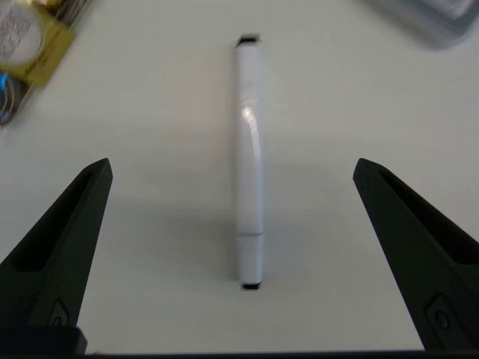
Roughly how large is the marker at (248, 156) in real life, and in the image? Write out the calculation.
Actual span ~ 15.9 cm
Endpoints: (248, 35), (250, 289)
Span in pixels = sqrt((250 - 248)**2 + (289 - 35)**2) = 254 px
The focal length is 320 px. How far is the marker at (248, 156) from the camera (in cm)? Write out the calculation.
Depth = focal length * actual span / span in pixels = 320 * 15.9 / 254 = 20.0 cm
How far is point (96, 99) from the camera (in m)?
0.214
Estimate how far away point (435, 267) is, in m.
0.077
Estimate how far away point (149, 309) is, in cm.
22.5
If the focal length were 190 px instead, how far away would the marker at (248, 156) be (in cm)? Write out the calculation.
Depth = focal length * actual span / span in pixels = 190 * 15.9 / 254 = 11.9 cm
